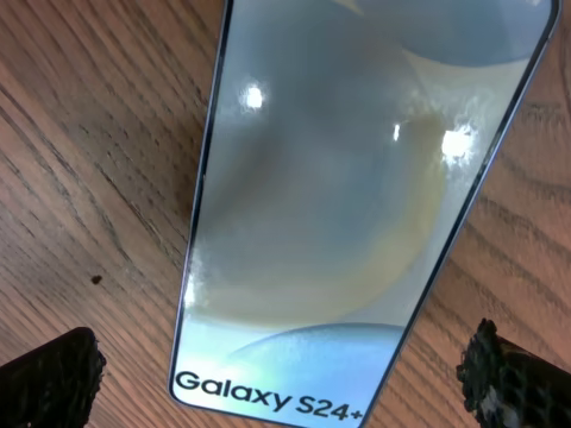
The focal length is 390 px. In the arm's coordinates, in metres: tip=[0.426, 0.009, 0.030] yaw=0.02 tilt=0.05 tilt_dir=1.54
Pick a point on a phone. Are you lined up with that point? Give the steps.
Phone: pixel (368, 89)
Spot straight below the gripper: (286, 286)
Error right in the image ≈ 0.020 m
Error up in the image ≈ 0.060 m
Image right, in the arm's axes = (cos(yaw), sin(yaw)) = (cos(0.02), sin(0.02)) = (1.000, 0.020)
Image up, in the arm's axes = (-sin(yaw), cos(yaw)) = (-0.020, 1.000)
Move = error right · image right + error up · image up = 0.020 · (1.000, 0.020) + 0.060 · (-0.020, 1.000) = (0.019, 0.060) m
Target = tip + move = (0.426, 0.009) + (0.019, 0.060) = (0.445, 0.069) m
Distance to move = √(0.019² + 0.060²) = 0.063 m
Lined up (within 0.02 m)? 0.063 ≥ 0.02, so no
